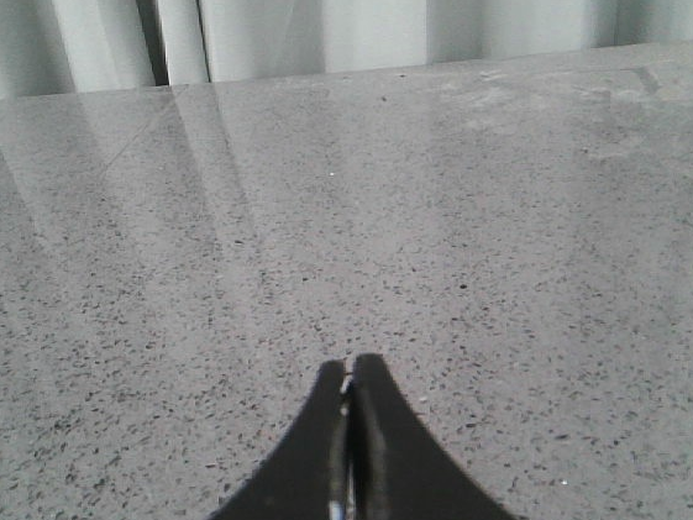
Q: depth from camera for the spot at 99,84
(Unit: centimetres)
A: 65.5 centimetres
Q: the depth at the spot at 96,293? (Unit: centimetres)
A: 29.8 centimetres
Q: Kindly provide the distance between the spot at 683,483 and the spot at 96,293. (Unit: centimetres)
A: 25.3 centimetres
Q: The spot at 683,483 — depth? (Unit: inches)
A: 7.0 inches
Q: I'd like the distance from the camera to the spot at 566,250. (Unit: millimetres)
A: 293 millimetres
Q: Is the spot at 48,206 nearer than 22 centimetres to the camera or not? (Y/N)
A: N
